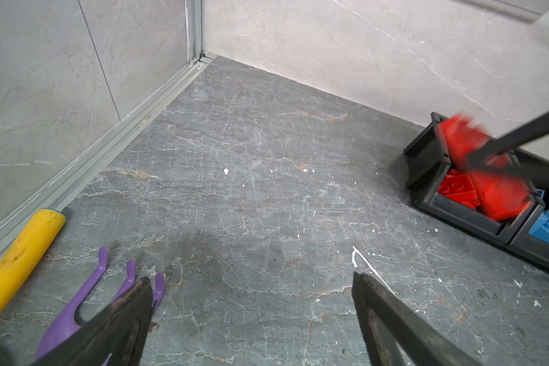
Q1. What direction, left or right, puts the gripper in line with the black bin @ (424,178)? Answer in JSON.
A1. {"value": "right"}

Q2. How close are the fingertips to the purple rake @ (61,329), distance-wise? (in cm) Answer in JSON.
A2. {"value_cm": 18.9}

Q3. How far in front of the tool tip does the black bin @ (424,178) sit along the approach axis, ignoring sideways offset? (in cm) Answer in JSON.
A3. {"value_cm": 22.0}

